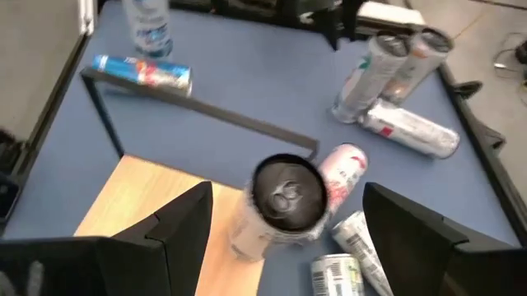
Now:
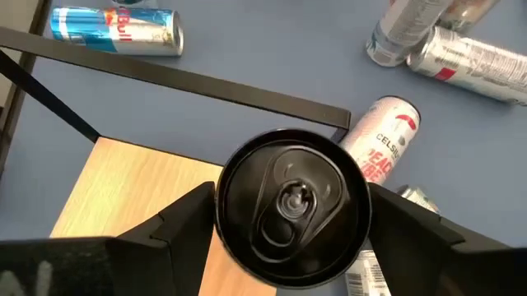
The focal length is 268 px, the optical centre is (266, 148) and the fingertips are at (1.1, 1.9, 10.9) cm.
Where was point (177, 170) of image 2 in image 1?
[186, 184]
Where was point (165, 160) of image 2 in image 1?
[177, 175]
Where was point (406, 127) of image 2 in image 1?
[357, 166]
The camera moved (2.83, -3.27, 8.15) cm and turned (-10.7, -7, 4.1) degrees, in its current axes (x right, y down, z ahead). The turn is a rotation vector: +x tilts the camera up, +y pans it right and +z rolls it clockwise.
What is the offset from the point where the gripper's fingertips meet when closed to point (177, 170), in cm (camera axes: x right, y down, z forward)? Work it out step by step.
In image 1: (186, 184)
Lens distortion: small
Corrected for the turn = (186, 184) rotated by (10.7, 7, -4.1) degrees = (222, 138)
Shift in x = 222 − 177 = 45 px
Pixels from centre = 222 − 266 = -44 px
Depth = (focal length × move right − pixels from centre × move ahead) / shift = (268 × 2.83 − (-44) × 8.15) / 45 = (758.44 − (-358.6)) / 45 = 1117.04 / 45 = 24.8 cm
Right of the camera = (x − centre x) × depth / focal length = (177 − 266) × 24.8 / 268 = -8.2 cm
Down from the camera = (y − centre y) × depth / focal length = (170 − 148) × 24.8 / 268 = 2.0 cm
From the fingertips = (right, down, depth) − fingertips = (-8.2, 2.0, 24.8) − (1.1, 1.9, 10.9) = (-9.3, 0.1, 13.9) cm
If I closed now, would that point be between the fingertips? no
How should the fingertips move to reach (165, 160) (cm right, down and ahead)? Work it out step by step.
In image 1: (177, 175)
Lens distortion: small
Corrected for the turn = (177, 175) rotated by (10.7, 7, -4.1) degrees = (213, 130)
Shift in x = 213 − 165 = 48 px
Pixels from centre = 213 − 266 = -53 px
Depth = (focal length × move right − pixels from centre × move ahead) / shift = (268 × 2.83 − (-53) × 8.15) / 48 = (758.44 − (-431.95)) / 48 = 1190.39 / 48 = 24.8 cm
Right of the camera ≈ -9.5 cm
Down from the camera ≈ 1.2 cm
From the fingertips = (right, down, depth) − fingertips = (-9.5, 1.2, 24.8) − (1.1, 1.9, 10.9) = (-10.6, -0.7, 13.9) cm
If I closed now, would that point be between the fingertips? no
